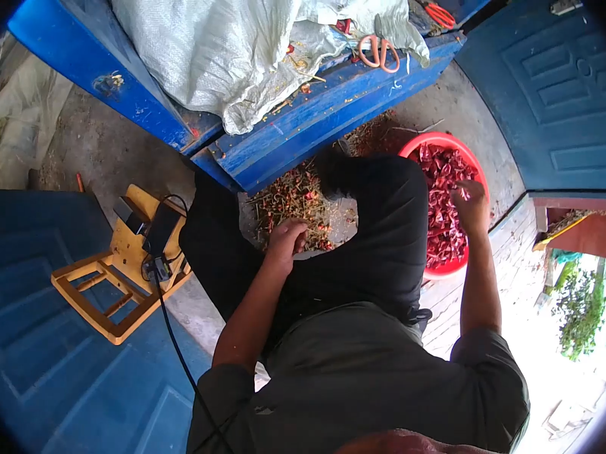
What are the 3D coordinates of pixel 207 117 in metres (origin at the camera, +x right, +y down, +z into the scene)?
(-0.167, -0.192, 0.350)

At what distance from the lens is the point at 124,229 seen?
586 millimetres

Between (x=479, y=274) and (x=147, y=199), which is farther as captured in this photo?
(x=147, y=199)

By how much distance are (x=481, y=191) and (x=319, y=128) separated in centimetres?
41.3

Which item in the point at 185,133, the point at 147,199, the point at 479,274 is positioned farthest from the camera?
the point at 147,199

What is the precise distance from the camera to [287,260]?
47.1cm

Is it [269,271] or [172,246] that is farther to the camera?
[172,246]

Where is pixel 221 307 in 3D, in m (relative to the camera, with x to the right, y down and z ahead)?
(-0.177, 0.175, 0.465)

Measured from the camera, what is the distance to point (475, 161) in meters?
0.888

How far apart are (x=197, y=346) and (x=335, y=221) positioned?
87.4cm

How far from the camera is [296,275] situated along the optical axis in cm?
53.1

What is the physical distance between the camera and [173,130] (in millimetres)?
275

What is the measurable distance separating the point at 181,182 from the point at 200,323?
2.190 feet

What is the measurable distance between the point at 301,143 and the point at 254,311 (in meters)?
0.403

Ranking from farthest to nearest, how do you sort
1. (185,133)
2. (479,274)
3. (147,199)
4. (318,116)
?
1. (147,199)
2. (318,116)
3. (479,274)
4. (185,133)

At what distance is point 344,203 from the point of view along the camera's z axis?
3.244 ft

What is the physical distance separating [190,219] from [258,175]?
0.222 metres

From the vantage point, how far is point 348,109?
53.2 centimetres

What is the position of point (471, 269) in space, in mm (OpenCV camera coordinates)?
(343, 86, 375)

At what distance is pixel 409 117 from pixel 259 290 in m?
1.101

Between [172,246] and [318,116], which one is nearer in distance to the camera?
[318,116]

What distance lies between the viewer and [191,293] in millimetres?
953

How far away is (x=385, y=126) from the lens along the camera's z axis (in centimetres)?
98.6
